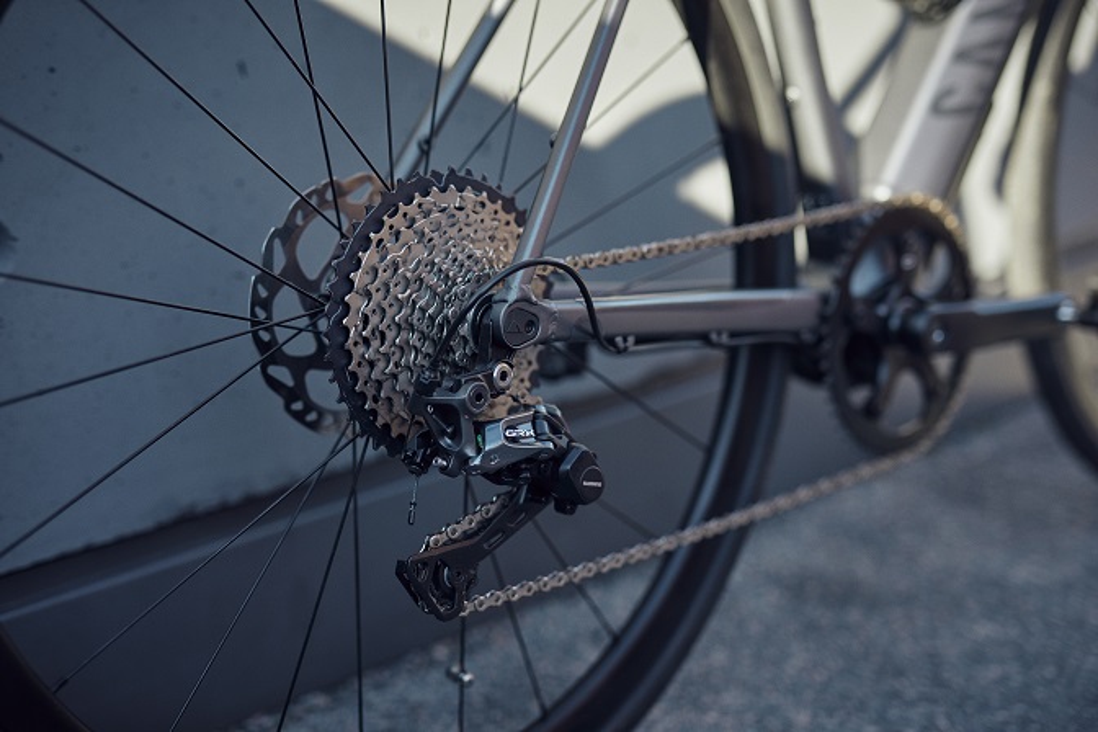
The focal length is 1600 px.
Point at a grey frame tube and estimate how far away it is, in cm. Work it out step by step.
Pixel: (687, 314)
Edges: (549, 324), (821, 304)
Span in pixels = √((821 - 549)² + (324 - 304)²) = 273 px
Real span ≈ 18.5 cm
Depth = focal length × real span / span in pixels = 1600 × 18.5 / 273 = 108.4 cm
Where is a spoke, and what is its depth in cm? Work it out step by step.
Pixel: (201, 567)
Edges: (54, 691), (352, 440)
Span in pixels = √((352 - 54)² + (691 - 440)²) = 390 px
Real span ≈ 24.6 cm
Depth = focal length × real span / span in pixels = 1600 × 24.6 / 390 = 100.9 cm
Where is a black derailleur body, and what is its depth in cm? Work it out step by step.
Pixel: (497, 461)
Edges: (438, 615), (510, 363)
Span in pixels = √((510 - 438)² + (615 - 363)²) = 262 px
Real span ≈ 15.7 cm
Depth = focal length × real span / span in pixels = 1600 × 15.7 / 262 = 95.9 cm
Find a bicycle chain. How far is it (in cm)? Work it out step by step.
Pixel: (757, 507)
Edges: (468, 615), (914, 193)
Span in pixels = √((914 - 468)² + (615 - 193)²) = 614 px
Real span ≈ 43.2 cm
Depth = focal length × real span / span in pixels = 1600 × 43.2 / 614 = 112.6 cm
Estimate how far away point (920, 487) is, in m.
1.62
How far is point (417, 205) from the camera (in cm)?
95.1
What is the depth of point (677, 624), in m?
1.15
